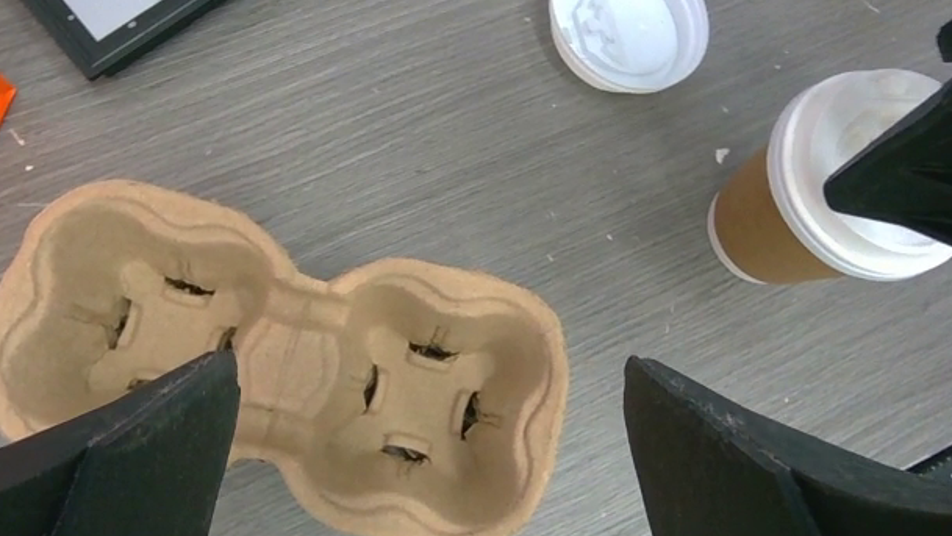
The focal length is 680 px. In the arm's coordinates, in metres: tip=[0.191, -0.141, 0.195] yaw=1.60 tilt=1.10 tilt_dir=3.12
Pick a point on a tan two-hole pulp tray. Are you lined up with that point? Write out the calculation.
Tan two-hole pulp tray: at (513, 424)
Going straight down, the gripper lands at: (398, 405)
Offset right in the picture: about 0.044 m
Offset up in the picture: about -0.008 m
Picture right, in the arm's axes = (cos(yaw), sin(yaw)) = (cos(1.60), sin(1.60)) = (-0.029, 1.000)
Picture up, in the arm's axes = (-sin(yaw), cos(yaw)) = (-1.000, -0.029)
Move = offset right * picture right + offset up * picture up = 0.044 * (-0.029, 1.000) + (-0.008) * (-1.000, -0.029) = (0.007, 0.044) m
Goal = tip + move = (0.191, -0.141) + (0.007, 0.044) = (0.198, -0.097) m
Distance to move = sqrt(0.007^2 + 0.044^2) = 0.045 m
Lined up (within 0.02 m)? 0.045 >= 0.02, so no
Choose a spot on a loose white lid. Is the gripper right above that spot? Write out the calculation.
Loose white lid: at (629, 13)
Going straight down, the gripper lands at: (398, 405)
Offset right in the picture: about 0.126 m
Offset up in the picture: about 0.218 m
Picture right, in the arm's axes = (cos(yaw), sin(yaw)) = (cos(1.60), sin(1.60)) = (-0.029, 1.000)
Picture up, in the arm's axes = (-sin(yaw), cos(yaw)) = (-1.000, -0.029)
Move = offset right * picture right + offset up * picture up = 0.126 * (-0.029, 1.000) + 0.218 * (-1.000, -0.029) = (-0.222, 0.120) m
Goal = tip + move = (0.191, -0.141) + (-0.222, 0.120) = (-0.031, -0.021) m
Distance to move = sqrt((-0.222)^2 + 0.120^2) = 0.252 m
Lined up (within 0.02 m)? 0.252 >= 0.02, so no
